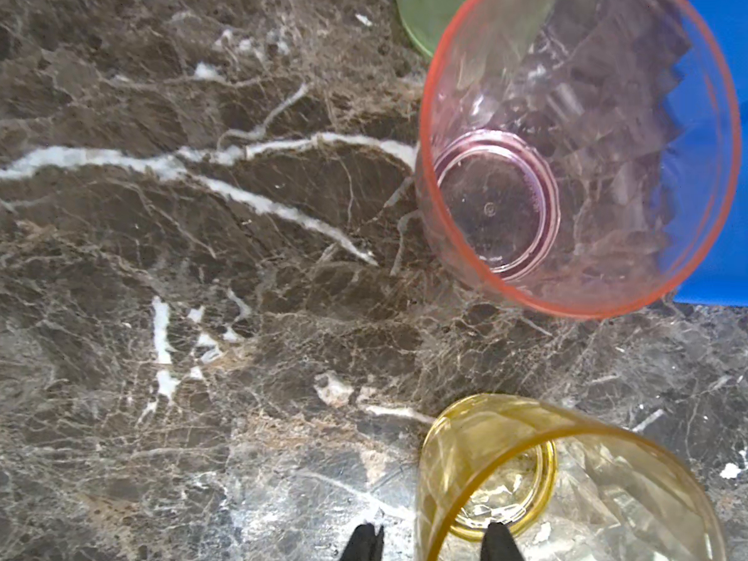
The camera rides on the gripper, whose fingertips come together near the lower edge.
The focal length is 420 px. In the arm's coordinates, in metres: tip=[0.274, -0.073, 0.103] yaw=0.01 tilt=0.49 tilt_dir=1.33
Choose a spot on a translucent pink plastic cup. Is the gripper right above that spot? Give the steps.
Translucent pink plastic cup: at (578, 162)
Spot straight below the gripper: (421, 541)
Error right in the image ~ 0.085 m
Error up in the image ~ 0.116 m
Image right, in the arm's axes = (cos(yaw), sin(yaw)) = (cos(0.01), sin(0.01)) = (1.000, 0.010)
Image up, in the arm's axes = (-sin(yaw), cos(yaw)) = (-0.010, 1.000)
Move = error right * image right + error up * image up = 0.085 * (1.000, 0.010) + 0.116 * (-0.010, 1.000) = (0.084, 0.117) m
New position = tip + move = (0.274, -0.073) + (0.084, 0.117) = (0.358, 0.044) m
Distance to move = sqrt(0.084**2 + 0.117**2) = 0.144 m
Lined up (within 0.02 m)? 0.144 >= 0.02, so no
